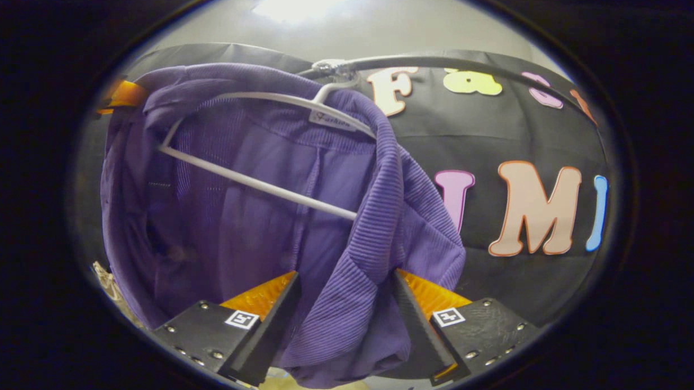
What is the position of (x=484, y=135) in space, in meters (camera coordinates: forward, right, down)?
(0.394, 0.412, -0.207)

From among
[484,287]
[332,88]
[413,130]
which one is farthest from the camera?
[413,130]

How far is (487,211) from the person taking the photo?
1.247 ft

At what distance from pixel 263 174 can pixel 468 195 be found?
504 millimetres

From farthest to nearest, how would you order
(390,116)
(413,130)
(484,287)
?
(390,116) → (413,130) → (484,287)

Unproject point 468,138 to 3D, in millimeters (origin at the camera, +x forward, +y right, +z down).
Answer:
(430, 369, -197)

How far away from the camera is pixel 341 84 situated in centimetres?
15.9

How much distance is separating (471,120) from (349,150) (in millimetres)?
523

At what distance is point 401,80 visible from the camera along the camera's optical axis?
2.073 ft

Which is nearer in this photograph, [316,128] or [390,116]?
[316,128]

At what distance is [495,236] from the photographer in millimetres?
353

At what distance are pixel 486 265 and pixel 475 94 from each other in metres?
0.643

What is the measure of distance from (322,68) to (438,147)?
1.511ft

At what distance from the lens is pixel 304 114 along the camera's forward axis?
154 millimetres

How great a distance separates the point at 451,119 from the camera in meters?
0.473

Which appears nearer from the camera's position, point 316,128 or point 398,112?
point 316,128

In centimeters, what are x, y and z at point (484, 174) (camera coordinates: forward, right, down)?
(39.4, 38.6, -6.7)

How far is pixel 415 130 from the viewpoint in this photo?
560 millimetres

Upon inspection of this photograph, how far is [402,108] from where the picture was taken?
24.05 inches

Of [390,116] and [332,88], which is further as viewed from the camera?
[390,116]

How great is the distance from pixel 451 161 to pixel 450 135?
9.8 centimetres

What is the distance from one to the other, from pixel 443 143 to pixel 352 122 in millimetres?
460

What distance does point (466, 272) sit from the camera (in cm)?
39.2
